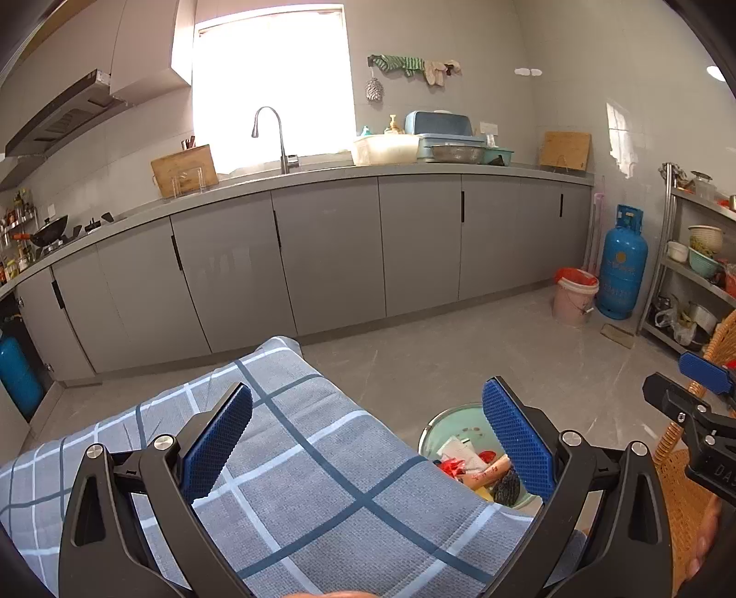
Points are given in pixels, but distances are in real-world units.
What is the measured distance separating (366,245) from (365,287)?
18.8cm

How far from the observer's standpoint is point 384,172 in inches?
41.26

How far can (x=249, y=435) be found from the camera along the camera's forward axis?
0.315 meters

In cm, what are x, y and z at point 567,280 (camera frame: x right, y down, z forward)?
(101.3, -10.5, 115.3)

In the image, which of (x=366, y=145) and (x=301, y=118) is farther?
(x=301, y=118)

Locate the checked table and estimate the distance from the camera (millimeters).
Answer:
(321, 482), 258 millimeters

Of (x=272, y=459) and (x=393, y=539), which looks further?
(x=272, y=459)

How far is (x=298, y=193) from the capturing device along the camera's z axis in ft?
3.292

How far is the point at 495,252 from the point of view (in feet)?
4.527

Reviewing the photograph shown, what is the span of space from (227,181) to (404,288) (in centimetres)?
110.1

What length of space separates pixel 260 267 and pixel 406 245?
2.060 ft

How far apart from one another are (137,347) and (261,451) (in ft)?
4.010

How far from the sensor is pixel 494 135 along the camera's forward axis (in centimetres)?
165.0

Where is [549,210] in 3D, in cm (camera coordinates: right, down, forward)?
(109.5, -54.3, 136.9)

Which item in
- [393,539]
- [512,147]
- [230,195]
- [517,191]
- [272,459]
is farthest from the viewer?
[512,147]

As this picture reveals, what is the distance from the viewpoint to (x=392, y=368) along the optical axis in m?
1.143

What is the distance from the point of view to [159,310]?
101.3cm

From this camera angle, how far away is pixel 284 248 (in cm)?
107.8
